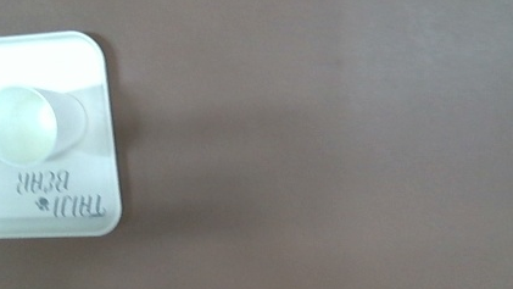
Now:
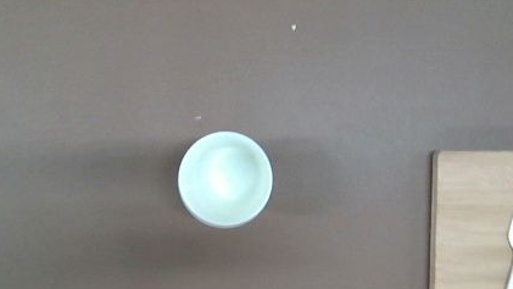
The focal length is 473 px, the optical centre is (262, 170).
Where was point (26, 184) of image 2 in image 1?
[242, 59]
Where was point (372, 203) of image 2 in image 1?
out of view
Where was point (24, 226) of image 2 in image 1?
[244, 100]
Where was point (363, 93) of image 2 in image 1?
out of view
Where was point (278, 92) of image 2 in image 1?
out of view
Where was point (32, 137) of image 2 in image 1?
[245, 10]
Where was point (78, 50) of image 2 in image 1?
out of view
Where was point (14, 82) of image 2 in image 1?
out of view
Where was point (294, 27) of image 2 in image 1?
out of view
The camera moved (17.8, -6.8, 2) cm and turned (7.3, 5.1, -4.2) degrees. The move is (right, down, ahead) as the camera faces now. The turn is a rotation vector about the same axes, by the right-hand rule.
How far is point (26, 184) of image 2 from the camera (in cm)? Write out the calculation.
In image 1: (242, 59)
Lens distortion: small
Corrected for the turn = (242, 59) rotated by (-7.3, -5.1, 4.2) degrees = (206, 118)
Shift in x = 206 - 26 = 180 px
Pixels from centre = 206 - 262 = -56 px
Depth = (focal length · move right - pixels from centre · move ahead) / shift = (473 · 17.8 - (-56) · 2) / 180 = (8419.4 - (-112)) / 180 = 8531.4 / 180 = 47.4 cm
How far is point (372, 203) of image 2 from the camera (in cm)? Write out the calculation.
In image 1: out of view, so can't triangulate
Estimated depth ≈ 45.7 cm
